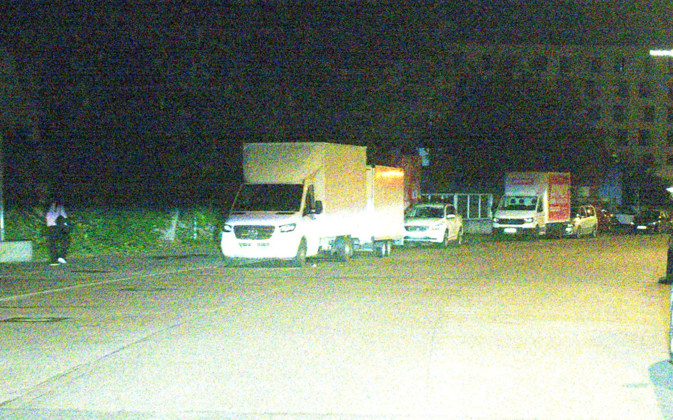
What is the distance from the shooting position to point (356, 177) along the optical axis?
137 ft

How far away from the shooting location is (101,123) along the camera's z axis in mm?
46409

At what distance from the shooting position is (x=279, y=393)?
1318cm

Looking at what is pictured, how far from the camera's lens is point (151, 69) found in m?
47.3

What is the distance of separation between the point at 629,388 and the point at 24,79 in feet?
86.4

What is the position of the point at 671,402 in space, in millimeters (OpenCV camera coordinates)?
(2878, 1638, 13354)

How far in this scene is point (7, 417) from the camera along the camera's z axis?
11.6m

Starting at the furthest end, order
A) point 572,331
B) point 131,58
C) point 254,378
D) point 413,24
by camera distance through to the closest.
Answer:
1. point 413,24
2. point 131,58
3. point 572,331
4. point 254,378

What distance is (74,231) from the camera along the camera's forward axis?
120 ft

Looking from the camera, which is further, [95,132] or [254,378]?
[95,132]

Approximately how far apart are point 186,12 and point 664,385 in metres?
29.1

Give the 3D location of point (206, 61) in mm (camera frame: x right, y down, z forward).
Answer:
(-3556, -4024, 42679)

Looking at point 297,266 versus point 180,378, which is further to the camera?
point 297,266

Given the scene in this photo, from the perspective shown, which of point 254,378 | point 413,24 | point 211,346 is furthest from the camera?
point 413,24

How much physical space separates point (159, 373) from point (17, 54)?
29.0 m

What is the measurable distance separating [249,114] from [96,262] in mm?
6607

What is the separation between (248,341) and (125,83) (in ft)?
100

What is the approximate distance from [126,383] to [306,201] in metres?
26.5

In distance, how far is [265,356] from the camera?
16.5 meters

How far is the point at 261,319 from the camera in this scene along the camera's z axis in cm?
2194

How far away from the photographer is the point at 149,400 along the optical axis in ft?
41.5

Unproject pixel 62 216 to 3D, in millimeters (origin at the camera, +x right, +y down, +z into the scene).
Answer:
(-6433, 149, 36780)

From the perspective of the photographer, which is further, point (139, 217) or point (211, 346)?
point (139, 217)
